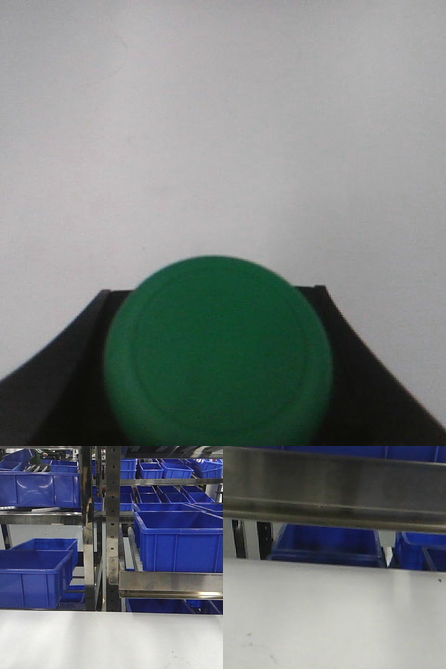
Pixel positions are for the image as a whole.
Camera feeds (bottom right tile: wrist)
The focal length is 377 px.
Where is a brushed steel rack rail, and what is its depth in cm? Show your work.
Position in the image: (361, 485)
Edges: (366, 528), (371, 459)
Apparent size = sqrt((371 - 366)^2 + (528 - 459)^2) = 69 px
Actual size: about 9.5 cm
Distance from the camera = focal length * actual size / apparent size = 377 * 9.5 / 69 = 51.9 cm
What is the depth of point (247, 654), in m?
0.439
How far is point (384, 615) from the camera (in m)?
0.509
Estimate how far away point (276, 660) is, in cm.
43.5
